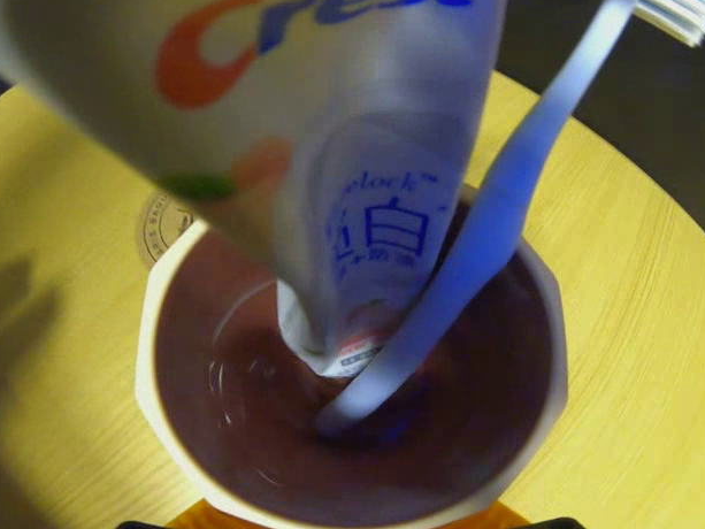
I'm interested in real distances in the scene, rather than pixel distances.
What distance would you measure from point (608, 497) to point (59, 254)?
421 millimetres

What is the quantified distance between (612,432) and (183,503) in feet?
0.84

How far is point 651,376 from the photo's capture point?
0.17 metres

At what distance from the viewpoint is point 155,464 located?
15.6cm

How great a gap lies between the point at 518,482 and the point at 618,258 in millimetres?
178

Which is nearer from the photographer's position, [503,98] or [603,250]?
[603,250]

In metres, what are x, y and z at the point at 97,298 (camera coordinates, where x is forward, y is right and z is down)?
(0.197, -0.165, 0.023)

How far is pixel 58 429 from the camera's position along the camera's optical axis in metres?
0.16

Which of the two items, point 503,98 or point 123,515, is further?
point 503,98

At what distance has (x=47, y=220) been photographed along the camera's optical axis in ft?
0.73

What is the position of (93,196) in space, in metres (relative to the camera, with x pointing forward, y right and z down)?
(0.231, -0.199, -0.063)

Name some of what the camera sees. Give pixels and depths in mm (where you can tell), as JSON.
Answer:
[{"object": "toothpaste tube", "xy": [296, 87]}, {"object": "coaster", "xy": [162, 228], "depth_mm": 218}, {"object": "white toothbrush", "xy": [514, 179]}, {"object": "cup", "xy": [227, 409]}]

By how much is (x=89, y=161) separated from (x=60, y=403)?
0.22 metres

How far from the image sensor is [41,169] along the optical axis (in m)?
0.24

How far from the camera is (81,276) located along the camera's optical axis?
0.666ft

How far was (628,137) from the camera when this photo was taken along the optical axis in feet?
0.68

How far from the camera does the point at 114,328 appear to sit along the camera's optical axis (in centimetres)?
18.9

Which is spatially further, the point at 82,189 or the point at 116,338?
the point at 82,189
